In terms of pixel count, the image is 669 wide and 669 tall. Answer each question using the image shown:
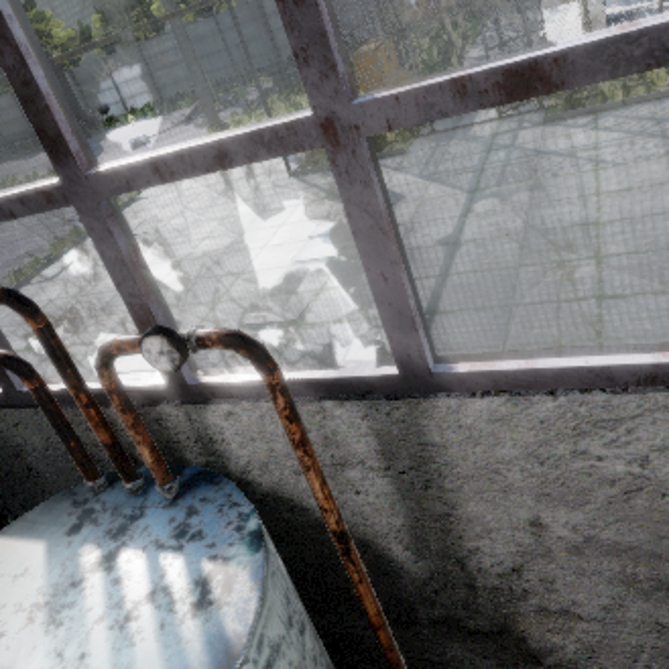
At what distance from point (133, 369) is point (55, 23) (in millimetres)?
42488

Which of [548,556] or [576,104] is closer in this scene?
[548,556]

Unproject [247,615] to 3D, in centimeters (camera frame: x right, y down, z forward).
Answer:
(-38, 115, 279)

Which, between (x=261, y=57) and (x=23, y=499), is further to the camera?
(x=261, y=57)

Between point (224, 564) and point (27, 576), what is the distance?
115cm

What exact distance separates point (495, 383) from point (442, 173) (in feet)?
35.6

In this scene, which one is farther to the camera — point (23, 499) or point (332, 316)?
point (332, 316)

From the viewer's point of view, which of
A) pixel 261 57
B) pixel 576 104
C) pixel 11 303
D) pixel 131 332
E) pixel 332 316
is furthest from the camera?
pixel 261 57

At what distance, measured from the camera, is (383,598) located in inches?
152

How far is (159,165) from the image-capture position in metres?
2.64

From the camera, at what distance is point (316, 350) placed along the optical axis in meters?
8.81

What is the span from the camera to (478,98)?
2108 mm

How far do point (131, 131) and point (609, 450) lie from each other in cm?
3455

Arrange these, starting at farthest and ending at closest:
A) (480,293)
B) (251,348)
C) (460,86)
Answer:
(480,293) > (251,348) > (460,86)

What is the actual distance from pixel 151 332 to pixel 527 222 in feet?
27.4

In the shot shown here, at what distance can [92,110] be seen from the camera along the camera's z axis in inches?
1455

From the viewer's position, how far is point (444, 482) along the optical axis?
3.15 meters

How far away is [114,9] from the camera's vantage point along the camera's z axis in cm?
3918

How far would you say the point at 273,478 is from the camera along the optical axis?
356 cm

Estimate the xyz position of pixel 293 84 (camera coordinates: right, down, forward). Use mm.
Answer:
(-1778, -10571, 26429)

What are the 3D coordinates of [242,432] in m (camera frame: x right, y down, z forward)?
(-0.49, 0.49, 3.41)

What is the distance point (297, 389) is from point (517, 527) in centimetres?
119

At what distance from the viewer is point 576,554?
315cm
